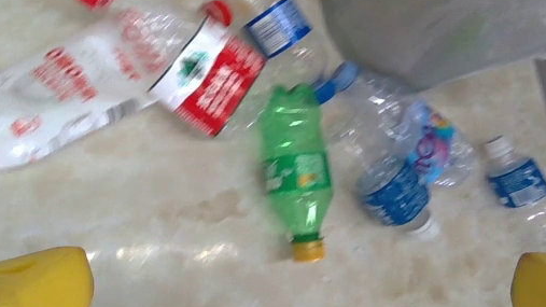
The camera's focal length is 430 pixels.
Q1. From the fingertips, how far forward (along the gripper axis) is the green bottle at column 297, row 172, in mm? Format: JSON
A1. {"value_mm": 240}

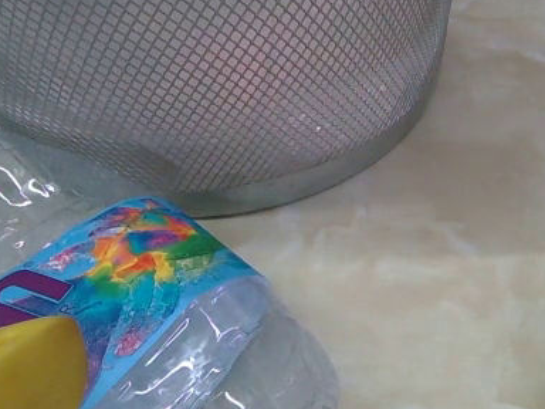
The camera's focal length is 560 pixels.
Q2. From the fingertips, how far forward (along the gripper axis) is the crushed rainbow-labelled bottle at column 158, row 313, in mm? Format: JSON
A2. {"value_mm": 31}

